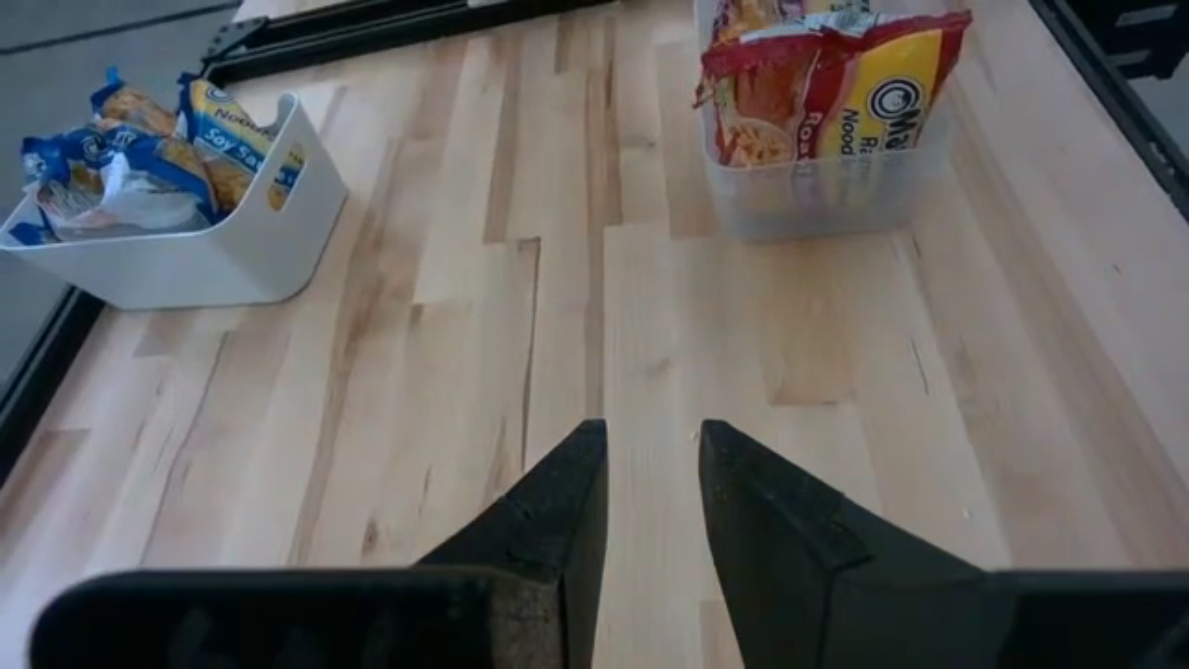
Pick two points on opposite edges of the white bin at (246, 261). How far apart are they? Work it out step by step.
Real span ≈ 19.6 cm
Edge pixels: (69, 283), (338, 175)
Span in pixels = sqrt((338 - 69)^2 + (283 - 175)^2) = 290 px
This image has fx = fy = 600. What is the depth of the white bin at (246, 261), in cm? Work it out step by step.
Depth = focal length * real span / span in pixels = 600 * 19.6 / 290 = 40.6 cm
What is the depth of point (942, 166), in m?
0.373
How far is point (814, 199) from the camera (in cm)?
33.4
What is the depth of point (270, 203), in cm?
38.7
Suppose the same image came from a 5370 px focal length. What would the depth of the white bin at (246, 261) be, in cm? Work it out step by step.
Depth = focal length * real span / span in pixels = 5370 * 19.6 / 290 = 362.9 cm
